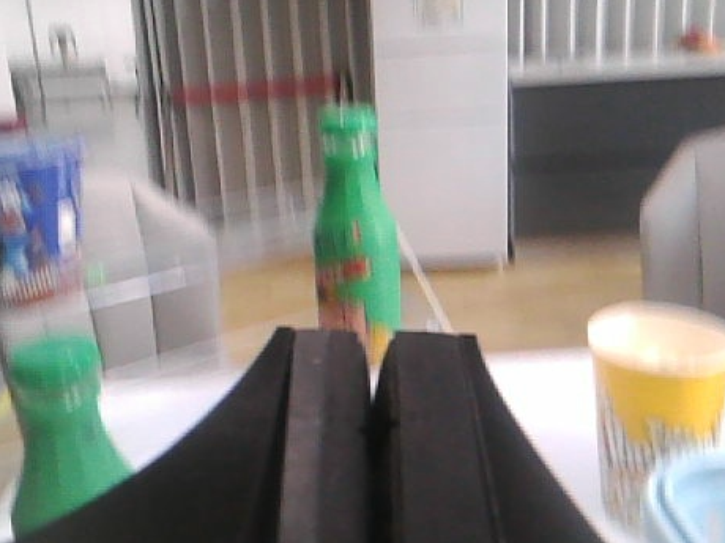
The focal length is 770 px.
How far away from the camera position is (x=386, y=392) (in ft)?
0.328

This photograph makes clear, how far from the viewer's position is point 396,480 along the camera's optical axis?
0.081 metres

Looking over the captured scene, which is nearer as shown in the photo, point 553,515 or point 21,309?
point 553,515

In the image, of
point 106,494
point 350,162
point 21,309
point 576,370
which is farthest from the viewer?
point 576,370

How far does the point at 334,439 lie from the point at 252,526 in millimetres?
19

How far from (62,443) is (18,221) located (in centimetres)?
16.0

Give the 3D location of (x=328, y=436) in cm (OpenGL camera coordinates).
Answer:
(-0.4, -1.9, -9.2)

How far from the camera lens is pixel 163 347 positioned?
5.731 ft

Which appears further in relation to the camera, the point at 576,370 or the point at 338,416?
the point at 576,370

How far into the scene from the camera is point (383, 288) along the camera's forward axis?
22.80 inches

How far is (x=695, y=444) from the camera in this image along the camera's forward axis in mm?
645

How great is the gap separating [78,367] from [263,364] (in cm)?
32.2

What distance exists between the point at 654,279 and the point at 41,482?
157.7 centimetres

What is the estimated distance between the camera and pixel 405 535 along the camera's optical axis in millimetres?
74

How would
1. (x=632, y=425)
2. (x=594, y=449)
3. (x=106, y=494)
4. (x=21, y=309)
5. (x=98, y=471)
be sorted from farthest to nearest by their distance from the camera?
(x=594, y=449)
(x=632, y=425)
(x=21, y=309)
(x=98, y=471)
(x=106, y=494)

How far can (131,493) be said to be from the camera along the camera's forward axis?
0.252 ft

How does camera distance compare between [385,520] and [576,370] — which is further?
[576,370]

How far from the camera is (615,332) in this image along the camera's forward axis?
27.07 inches

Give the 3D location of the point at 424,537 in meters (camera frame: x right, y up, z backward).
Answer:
(0.006, -0.024, -0.073)

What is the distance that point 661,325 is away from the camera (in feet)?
2.308

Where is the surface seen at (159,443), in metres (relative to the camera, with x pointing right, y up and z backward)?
(-0.226, -0.190, -0.888)

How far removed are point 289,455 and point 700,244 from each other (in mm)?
1822
